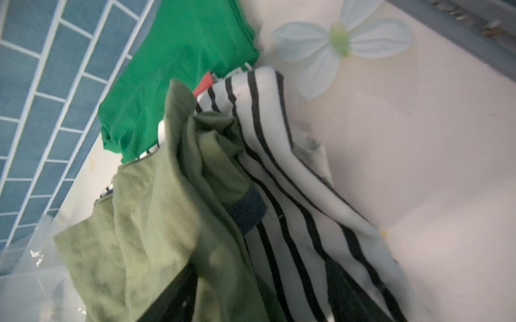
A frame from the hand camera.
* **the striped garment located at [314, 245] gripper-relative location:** right: 3.1cm / up: 0.2cm / forward: 1.3cm
